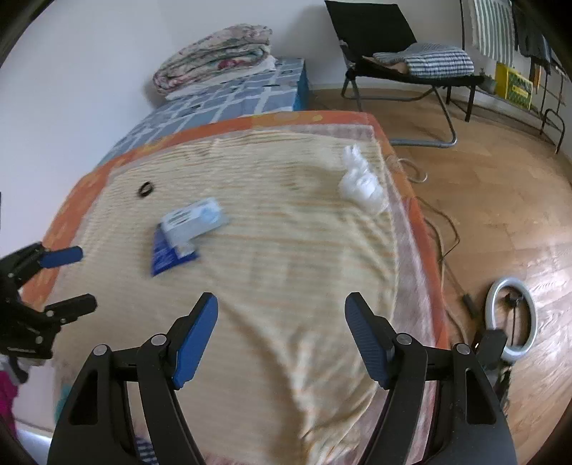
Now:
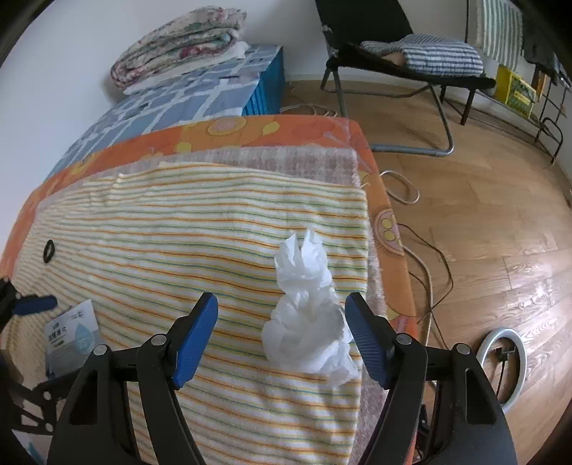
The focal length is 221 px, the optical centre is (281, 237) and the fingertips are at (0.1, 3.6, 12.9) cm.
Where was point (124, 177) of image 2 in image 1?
[221, 140]
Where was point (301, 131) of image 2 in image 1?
[337, 119]
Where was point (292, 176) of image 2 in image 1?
[337, 138]
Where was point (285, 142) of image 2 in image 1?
[331, 122]
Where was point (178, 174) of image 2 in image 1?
[266, 137]
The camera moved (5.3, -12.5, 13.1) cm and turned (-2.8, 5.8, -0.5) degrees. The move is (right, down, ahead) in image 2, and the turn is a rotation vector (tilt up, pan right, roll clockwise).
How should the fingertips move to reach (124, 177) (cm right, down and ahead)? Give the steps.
Match in image 1: (221, 140)
Lens distortion: too large to triangulate
Depth ~ 22.6 cm
Right of the camera ~ -20.4 cm
Down from the camera ~ -7.8 cm
From the fingertips = (right, down, depth) - fingertips = (-20.4, -7.8, 22.6) - (0.1, 3.6, 12.9) = (-20.5, -11.4, 9.7) cm
Is that point where the fingertips would close? no
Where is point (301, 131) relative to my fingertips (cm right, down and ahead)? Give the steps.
Match in image 1: (337, 119)
Lens distortion: too large to triangulate
Depth ~ 27.9 cm
Right of the camera ~ 2.7 cm
Down from the camera ~ -14.8 cm
From the fingertips = (right, down, depth) - fingertips = (2.7, -14.8, 27.9) - (0.1, 3.6, 12.9) = (2.6, -18.4, 15.0) cm
Is that point where the fingertips would close? no
